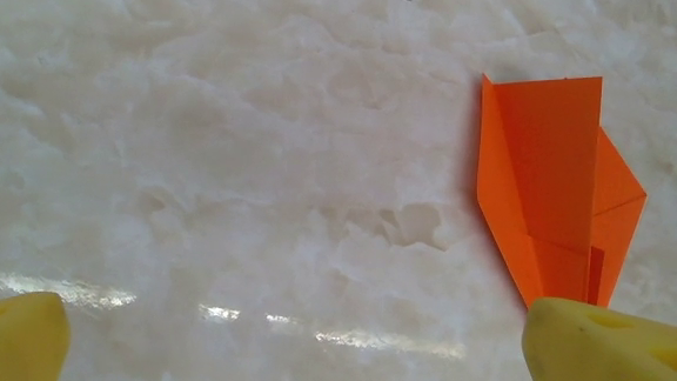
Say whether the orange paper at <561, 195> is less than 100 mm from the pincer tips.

no

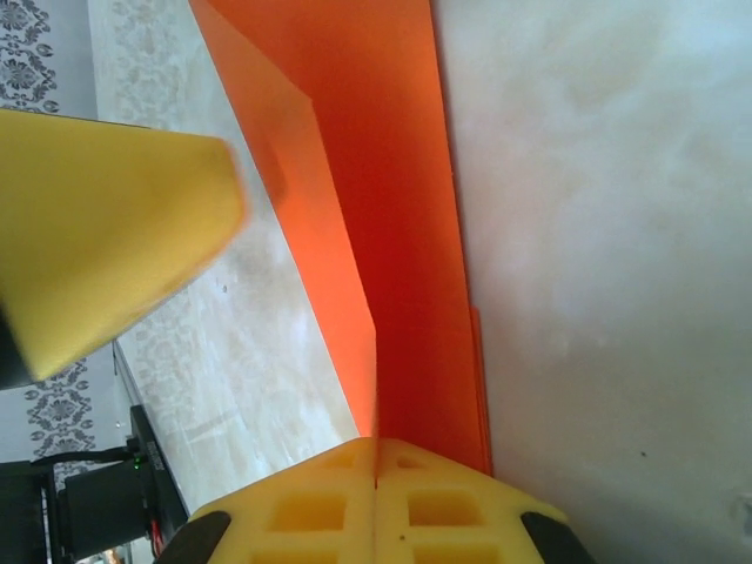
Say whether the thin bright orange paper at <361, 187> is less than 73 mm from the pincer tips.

yes

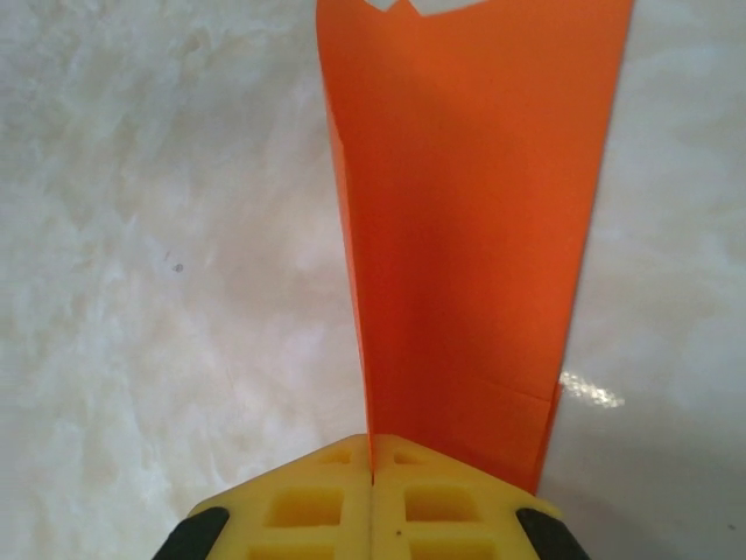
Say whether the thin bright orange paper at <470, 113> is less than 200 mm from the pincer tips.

yes

